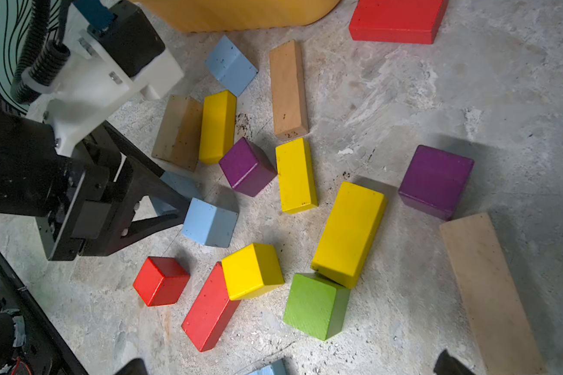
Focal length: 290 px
Is the red wooden block at (397, 14) rightward of where the gripper currently is? Yes or no?
yes
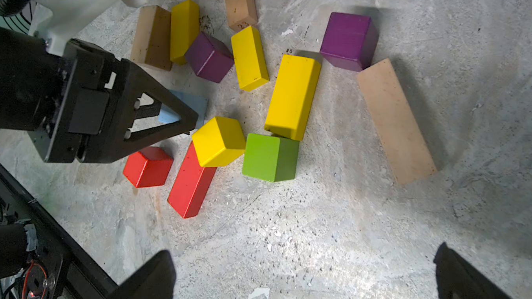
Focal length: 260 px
Is the blue block at (196, 103) rightward of where the gripper currently is? Yes or no?
no
